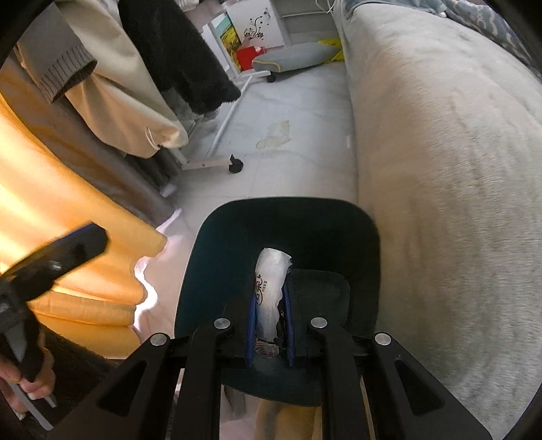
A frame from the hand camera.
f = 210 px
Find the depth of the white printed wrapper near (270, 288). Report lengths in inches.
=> Roughly 3.9 inches
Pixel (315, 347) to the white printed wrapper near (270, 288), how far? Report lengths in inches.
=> Roughly 1.5 inches
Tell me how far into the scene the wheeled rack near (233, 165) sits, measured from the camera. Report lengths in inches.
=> Roughly 26.0 inches
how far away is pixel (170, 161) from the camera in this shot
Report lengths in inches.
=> Roughly 26.0 inches
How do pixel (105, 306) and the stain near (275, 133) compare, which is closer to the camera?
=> Pixel (105, 306)
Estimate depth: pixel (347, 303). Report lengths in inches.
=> Roughly 15.9 inches
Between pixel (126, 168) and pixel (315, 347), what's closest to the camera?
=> Pixel (315, 347)
